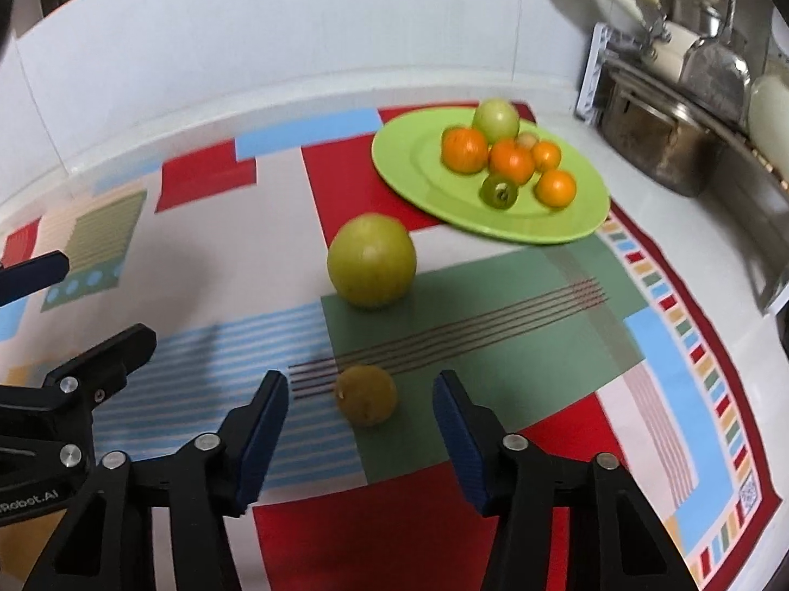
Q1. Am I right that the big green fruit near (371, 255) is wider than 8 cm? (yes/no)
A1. no

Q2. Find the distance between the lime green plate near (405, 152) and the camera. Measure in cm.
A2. approximately 27.8 cm

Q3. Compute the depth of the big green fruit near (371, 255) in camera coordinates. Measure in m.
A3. approximately 0.164 m

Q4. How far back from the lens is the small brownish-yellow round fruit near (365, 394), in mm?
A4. approximately 138 mm

